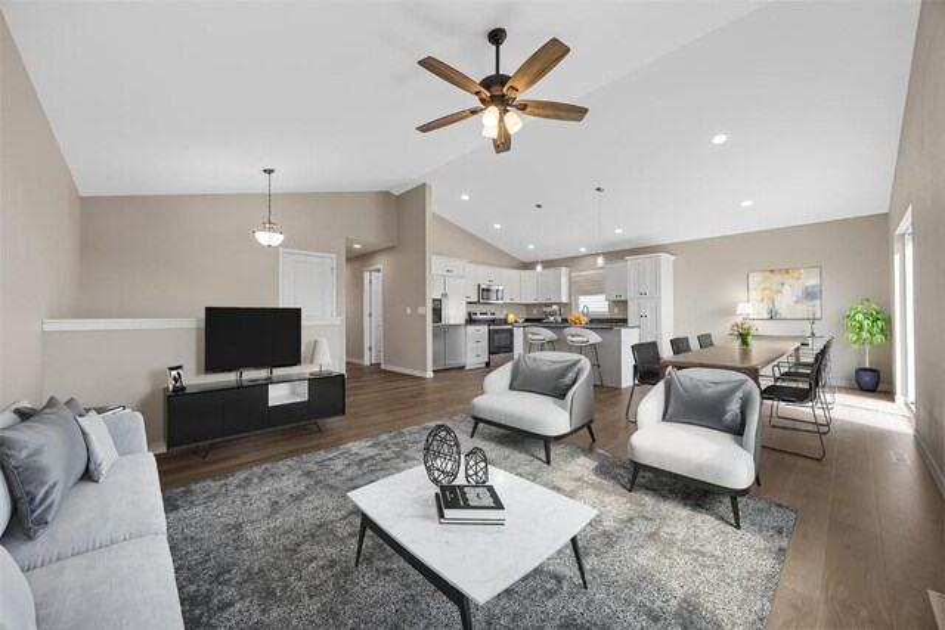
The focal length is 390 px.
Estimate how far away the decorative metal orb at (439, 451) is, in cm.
179.7
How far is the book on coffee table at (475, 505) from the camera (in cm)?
157.2
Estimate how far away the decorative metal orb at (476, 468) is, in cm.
178.9
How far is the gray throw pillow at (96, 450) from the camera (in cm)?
190.7
